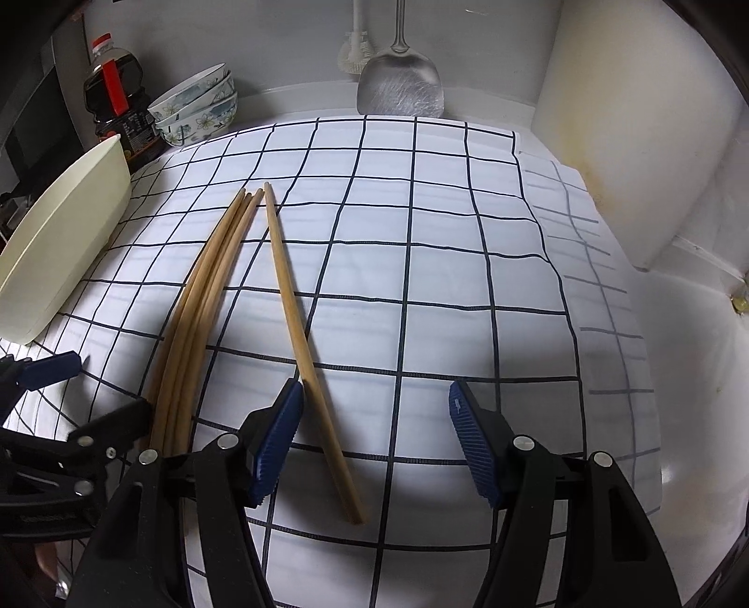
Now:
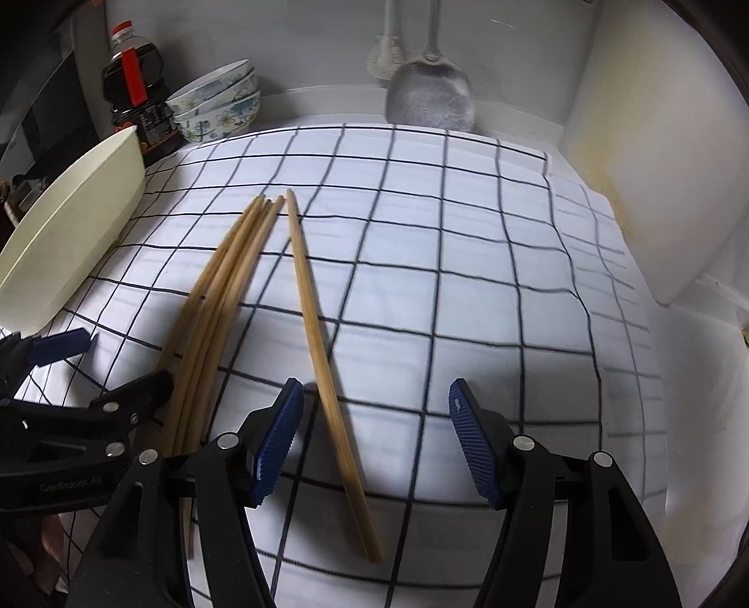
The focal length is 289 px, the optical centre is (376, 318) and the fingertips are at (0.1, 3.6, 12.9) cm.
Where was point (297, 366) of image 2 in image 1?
[277, 339]
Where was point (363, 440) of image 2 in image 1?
[340, 403]
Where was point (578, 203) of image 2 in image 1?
[548, 177]
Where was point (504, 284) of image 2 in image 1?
[473, 252]
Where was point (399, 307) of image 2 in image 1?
[372, 278]
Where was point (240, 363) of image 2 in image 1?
[226, 340]
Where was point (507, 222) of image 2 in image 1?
[476, 197]
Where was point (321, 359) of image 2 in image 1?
[300, 330]
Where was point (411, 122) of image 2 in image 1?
[381, 112]
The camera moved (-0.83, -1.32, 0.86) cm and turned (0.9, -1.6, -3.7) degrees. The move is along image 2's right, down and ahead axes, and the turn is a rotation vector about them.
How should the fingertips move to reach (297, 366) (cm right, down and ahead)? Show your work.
Same point in image 1: (277, 339)
Lens distortion: small
With the camera's turn undone = (277, 339) rotated by (-0.9, 1.6, 3.7) degrees = (285, 337)
Shift in y = 337 - 366 = -29 px
Pixels from centre = 337 - 318 = 19 px
Depth = (focal length × move down - pixels from centre × move ahead) / shift = (289 × (-1.32) - 19 × 0.86) / (-29) = (-381.48 - 16.34) / (-29) = -397.82 / (-29) = 13.7 cm
Right of the camera ≈ -3.9 cm
Down from the camera ≈ 2.4 cm
Offset = (right, down, depth) - fingertips = (-3.9, 2.4, 13.7) - (0.1, 3.6, 12.9) = (-4.0, -1.2, 0.8) cm
If I closed now, would that point be between the fingertips? maybe
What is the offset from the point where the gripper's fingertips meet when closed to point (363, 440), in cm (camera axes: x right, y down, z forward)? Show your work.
Same point in image 1: (340, 403)
Lens distortion: too large to triangulate
Depth by eye ≈ 11.4 cm
Right of the camera ≈ -0.6 cm
Down from the camera ≈ 5.1 cm
Offset = (right, down, depth) - fingertips = (-0.6, 5.1, 11.4) - (0.1, 3.6, 12.9) = (-0.7, 1.5, -1.5) cm
If I closed now, would that point be between the fingertips? maybe
